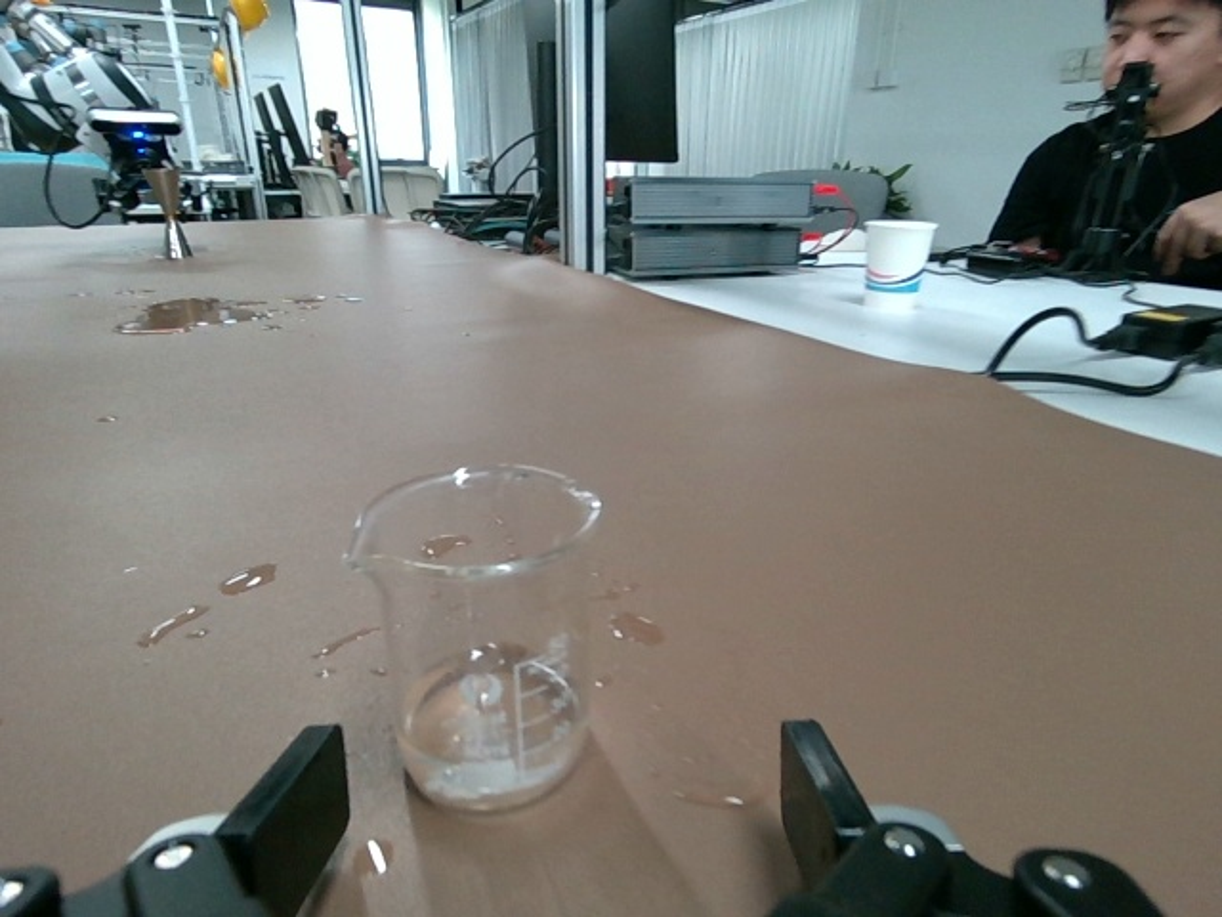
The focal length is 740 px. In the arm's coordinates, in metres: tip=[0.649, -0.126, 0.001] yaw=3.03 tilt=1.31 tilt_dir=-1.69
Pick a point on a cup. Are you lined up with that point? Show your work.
Cup: pixel (478, 635)
Spot straight below the gripper: (566, 730)
Error right in the picture ≈ -0.018 m
Error up in the picture ≈ -0.002 m
Picture right, in the arm's axes = (cos(yaw), sin(yaw)) = (cos(3.03), sin(3.03)) = (-0.994, 0.111)
Picture up, in the arm's axes = (-sin(yaw), cos(yaw)) = (-0.111, -0.994)
Move = error right * picture right + error up * picture up = -0.018 * (-0.994, 0.111) + (-0.002) * (-0.111, -0.994) = (0.018, 0.000) m
New position = tip + move = (0.649, -0.126) + (0.018, 0.000) = (0.667, -0.126) m
Length of the move = sqrt(0.018^2 + 0.000^2) = 0.018 m
Lined up (within 0.02 m)? 0.018 < 0.02, so yes
